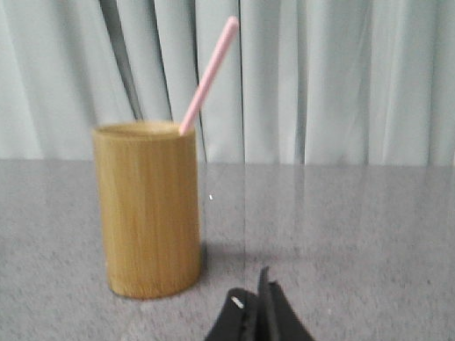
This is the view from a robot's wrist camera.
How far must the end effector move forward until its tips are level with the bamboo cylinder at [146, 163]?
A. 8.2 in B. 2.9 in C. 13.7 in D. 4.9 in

A

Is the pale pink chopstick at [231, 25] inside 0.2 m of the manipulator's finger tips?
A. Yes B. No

B

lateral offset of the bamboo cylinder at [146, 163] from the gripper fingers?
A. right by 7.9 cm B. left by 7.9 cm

B

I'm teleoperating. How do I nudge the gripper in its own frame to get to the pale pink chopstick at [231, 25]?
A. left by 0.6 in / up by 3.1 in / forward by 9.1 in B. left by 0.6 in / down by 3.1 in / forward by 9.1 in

A

